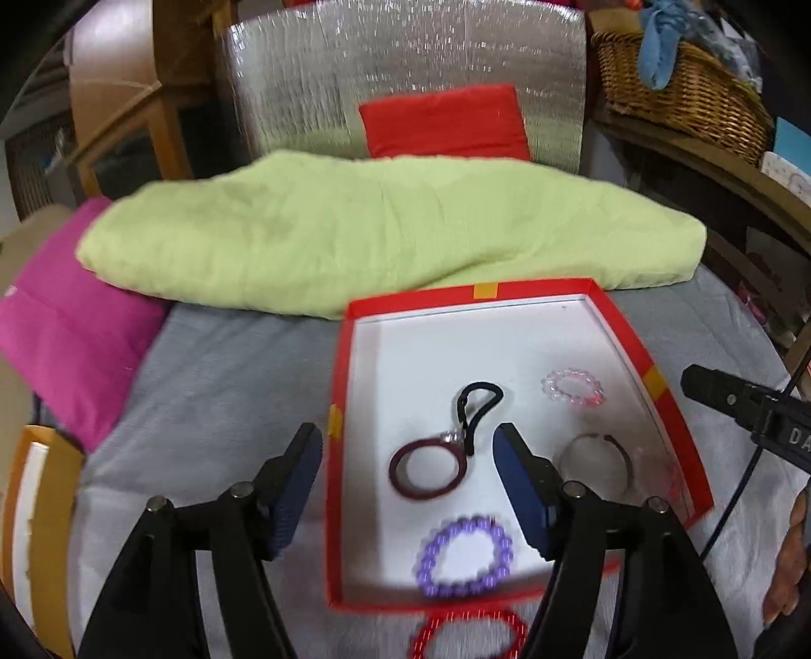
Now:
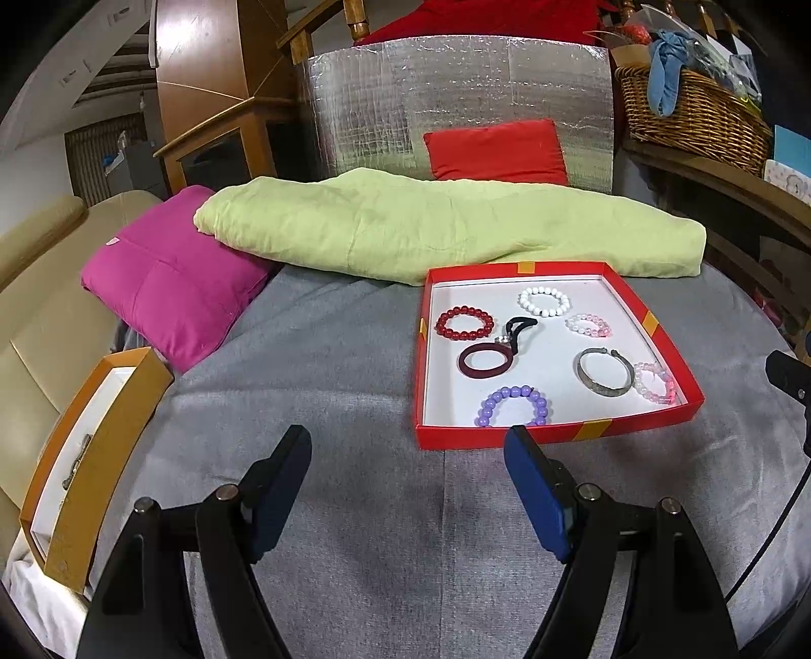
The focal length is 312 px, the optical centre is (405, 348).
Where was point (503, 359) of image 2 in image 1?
[453, 465]
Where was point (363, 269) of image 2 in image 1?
[264, 306]
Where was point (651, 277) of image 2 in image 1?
[642, 288]
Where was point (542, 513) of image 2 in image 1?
on the gripper
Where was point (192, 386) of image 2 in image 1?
[99, 475]
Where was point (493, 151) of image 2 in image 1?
[441, 121]
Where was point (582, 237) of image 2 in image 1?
[560, 241]
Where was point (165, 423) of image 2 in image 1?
[85, 520]
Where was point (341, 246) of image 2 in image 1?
[232, 280]
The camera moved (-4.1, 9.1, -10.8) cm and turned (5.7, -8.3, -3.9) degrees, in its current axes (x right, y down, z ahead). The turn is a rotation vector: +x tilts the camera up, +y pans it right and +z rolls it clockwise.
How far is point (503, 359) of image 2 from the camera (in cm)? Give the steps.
Match in image 1: (453, 465)
Lens distortion: small
Corrected for the turn = (453, 465) rotated by (-5.7, 8.3, 3.9) degrees = (494, 511)
Parallax in y = 511 - 359 = 152 px
Pixels from centre = 511 - 348 = 163 px
Depth = (focal length · move down - pixels from centre · move ahead) / parallax = (312 · 9.1 - 163 · (-10.8)) / 152 = (2839.2 - (-1760.4)) / 152 = 4599.6 / 152 = 30.3 cm
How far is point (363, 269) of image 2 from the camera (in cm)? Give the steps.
Match in image 1: (264, 306)
Lens distortion: too large to triangulate
Estimated depth ≈ 43.7 cm
